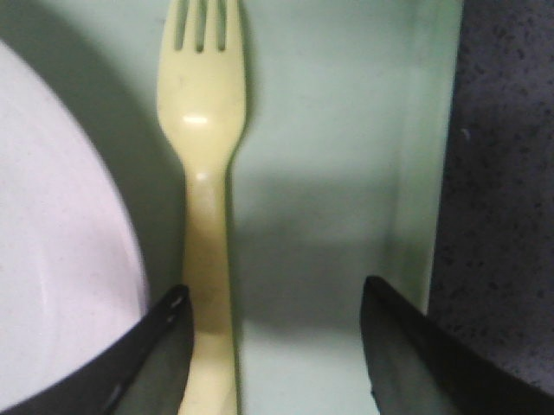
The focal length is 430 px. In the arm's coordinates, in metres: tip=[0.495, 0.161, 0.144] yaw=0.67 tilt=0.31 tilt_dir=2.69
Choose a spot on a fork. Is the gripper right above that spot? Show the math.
Fork: pixel (207, 173)
Spot straight below the gripper: (293, 291)
Offset right in the image: about -0.023 m
Offset up in the image: about 0.039 m
Image right, in the arm's axes = (cos(yaw), sin(yaw)) = (cos(0.67), sin(0.67)) = (0.784, 0.621)
Image up, in the arm's axes = (-sin(yaw), cos(yaw)) = (-0.621, 0.784)
Move = offset right * image right + offset up * image up = -0.023 * (0.784, 0.621) + 0.039 * (-0.621, 0.784) = (-0.042, 0.016) m
New position = tip + move = (0.495, 0.161) + (-0.042, 0.016) = (0.453, 0.177) m
Length of the move = sqrt((-0.042)^2 + 0.016^2) = 0.045 m
Lined up (within 0.02 m)? 0.045 >= 0.02, so no
